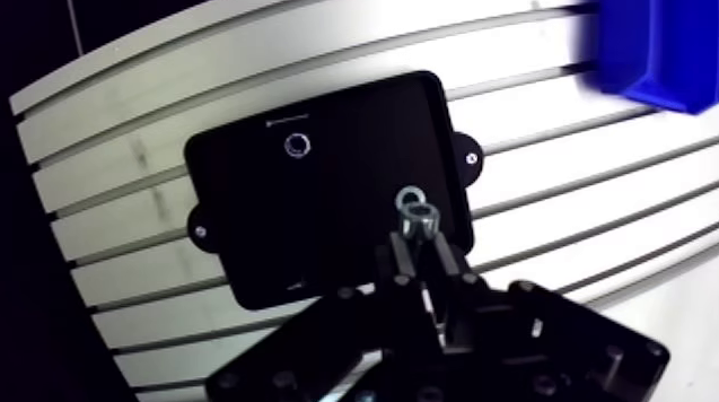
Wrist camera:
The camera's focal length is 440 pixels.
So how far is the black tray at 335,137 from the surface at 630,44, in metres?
0.244 m
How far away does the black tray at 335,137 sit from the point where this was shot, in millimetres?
319 mm
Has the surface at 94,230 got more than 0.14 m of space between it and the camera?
yes
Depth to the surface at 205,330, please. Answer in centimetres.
36.4 cm
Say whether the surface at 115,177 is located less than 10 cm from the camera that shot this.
no
